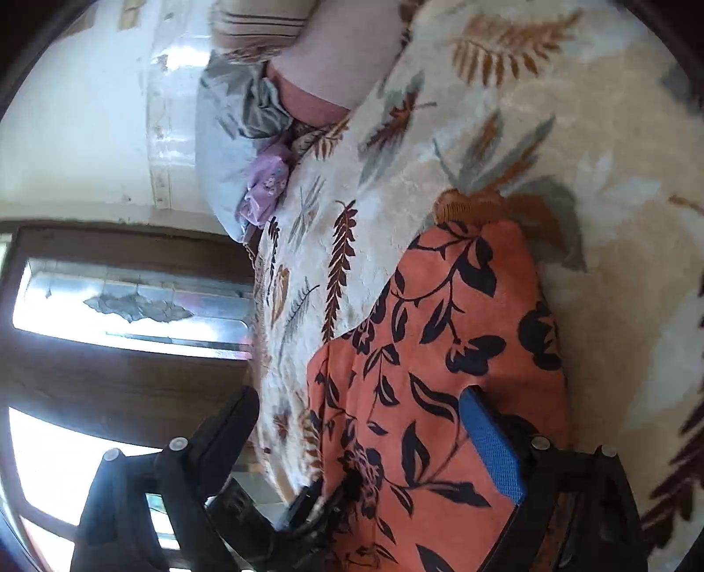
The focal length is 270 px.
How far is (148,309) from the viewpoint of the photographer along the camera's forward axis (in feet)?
3.013

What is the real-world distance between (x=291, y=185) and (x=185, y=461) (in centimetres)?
60.7

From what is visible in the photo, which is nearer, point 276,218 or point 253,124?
point 253,124

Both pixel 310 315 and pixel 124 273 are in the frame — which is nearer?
pixel 310 315

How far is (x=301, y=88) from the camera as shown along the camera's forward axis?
39.9 cm

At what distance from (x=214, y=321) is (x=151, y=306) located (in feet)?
1.029

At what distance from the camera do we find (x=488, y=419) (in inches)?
3.32

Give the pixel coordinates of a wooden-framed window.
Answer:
(123, 317)

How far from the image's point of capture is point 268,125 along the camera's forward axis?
480 mm

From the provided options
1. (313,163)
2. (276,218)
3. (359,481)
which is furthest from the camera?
(276,218)

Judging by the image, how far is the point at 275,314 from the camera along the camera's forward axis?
0.599 meters

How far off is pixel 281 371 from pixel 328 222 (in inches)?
11.86

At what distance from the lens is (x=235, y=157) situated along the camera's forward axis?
1.895 feet

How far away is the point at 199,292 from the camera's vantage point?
106.3cm

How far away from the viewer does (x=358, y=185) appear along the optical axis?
0.315 metres

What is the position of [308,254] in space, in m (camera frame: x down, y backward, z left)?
(-0.091, -0.437, 0.079)

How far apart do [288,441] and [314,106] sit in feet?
2.157

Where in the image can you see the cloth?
(440,352)

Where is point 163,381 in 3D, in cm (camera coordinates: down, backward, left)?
(29.2, -86.6, 77.8)
